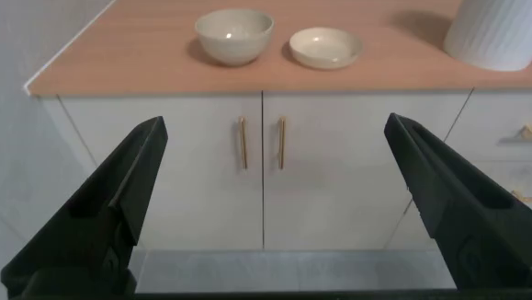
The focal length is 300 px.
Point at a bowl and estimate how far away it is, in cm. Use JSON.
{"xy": [234, 29], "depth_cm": 60.1}
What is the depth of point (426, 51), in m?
0.602
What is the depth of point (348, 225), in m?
0.879
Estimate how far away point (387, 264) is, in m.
1.041
